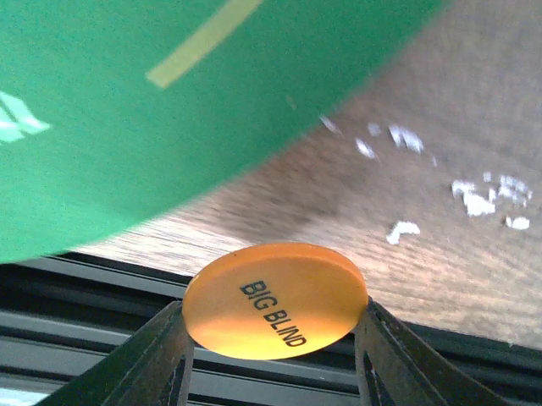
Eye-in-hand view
Input: Are the camera and point (72, 77) less than 4 centimetres apart?
Output: no
Input: Need depth of point (235, 163) from the camera. No need to be exact. Reply in plain English.
Output: The camera's distance to point (235, 163) comes out to 10 centimetres.
Input: I'd like the distance from the camera to point (338, 106). No need to be exact. Reply in plain English.
Output: In this image, the depth of point (338, 106) is roughly 10 centimetres.
Input: How much distance separates the camera from point (362, 363)? No need to be exact. Reply in plain English.
Output: Point (362, 363) is at a depth of 9 centimetres.
Input: Work out how far point (244, 353) is from the camera's viewpoint. No need to be exact. Reply in plain English.
Output: The depth of point (244, 353) is 10 centimetres.
Input: Can you estimate how far point (362, 363) is from point (257, 295)? No need to be exact. Reply in plain English.
Output: The direct distance between point (257, 295) and point (362, 363) works out to 4 centimetres.
Input: Checking: how far is point (257, 295) from my camera right now? No need to be exact. Reply in plain English.
Output: In this image, the depth of point (257, 295) is roughly 8 centimetres.
Input: Give me the depth of point (262, 28). No need to be exact. Reply in plain English.
Output: The camera's distance to point (262, 28) comes out to 8 centimetres.
